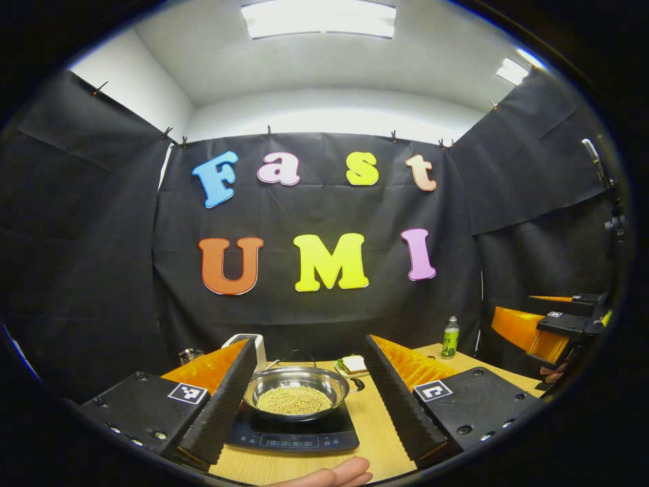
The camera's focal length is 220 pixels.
**Estimate, in the real 3D scene, the distance from the spot at (226, 300) to the steel pot seen at (295, 393).**
~65.0 centimeters.

**Where along the depth axis is the spot at (472, 300), counting from the camera?**
~92.9 centimeters.

**What's the as-the-crow-flies distance from the spot at (249, 304) to the spot at (341, 183)?**
~85.2 centimeters.

**Let me know the depth of the steel pot seen at (295, 393).**
~43.3 centimeters.

**I want to know how far the spot at (341, 183) is from the camera.**
~113.7 centimeters.

**Which is closer: the spot at (226, 300), the spot at (371, 207)?**
The spot at (226, 300).

**is the spot at (249, 304) further away than 200 centimeters from cam
Write 1 for yes and 0 for no.**
0

**Between the spot at (472, 300) and the spot at (196, 242), what's the distance?**
~149.9 centimeters.

